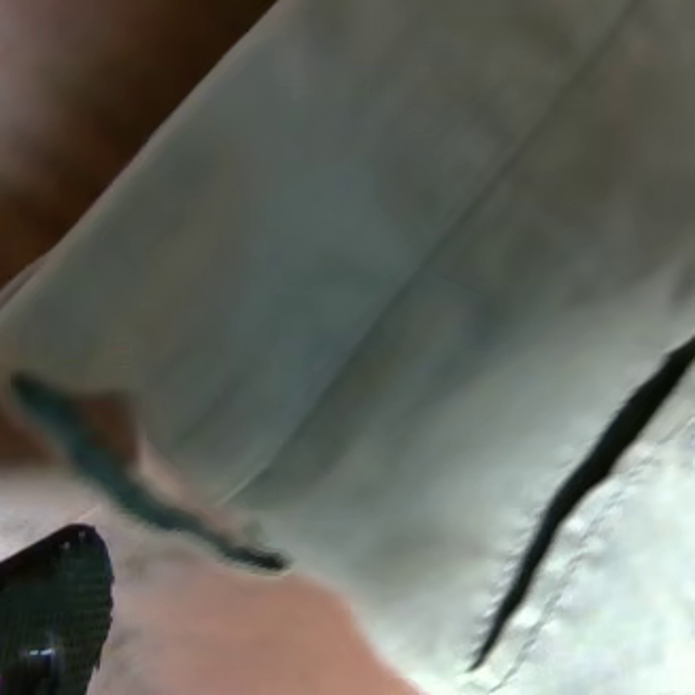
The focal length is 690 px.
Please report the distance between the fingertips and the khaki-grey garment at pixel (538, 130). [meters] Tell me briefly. 0.073 metres from the fingertips.
